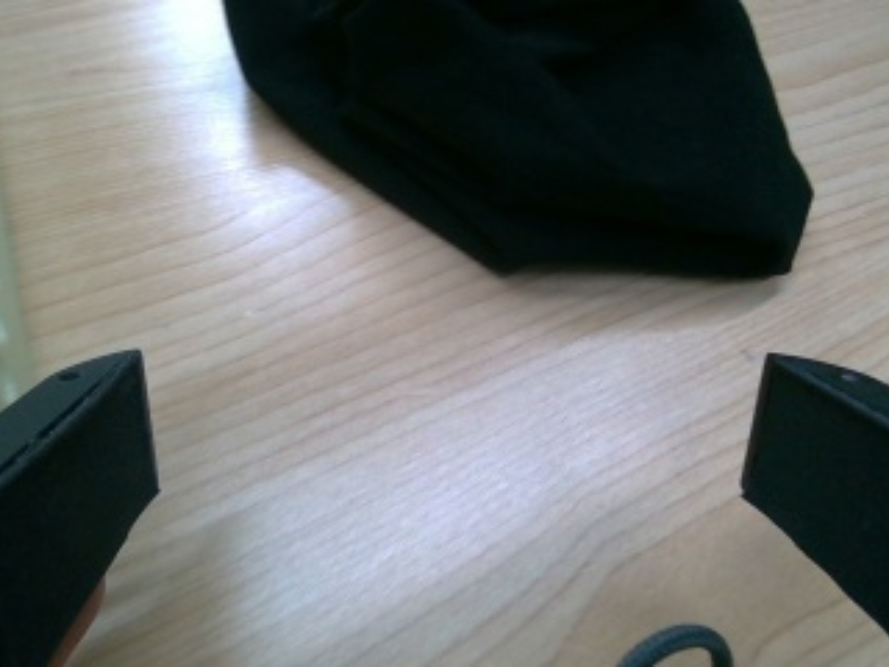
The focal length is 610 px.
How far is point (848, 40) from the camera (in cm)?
23.0
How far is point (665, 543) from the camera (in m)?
0.11
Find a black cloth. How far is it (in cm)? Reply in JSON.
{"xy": [562, 126], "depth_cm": 13.1}
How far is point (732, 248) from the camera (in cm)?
14.5
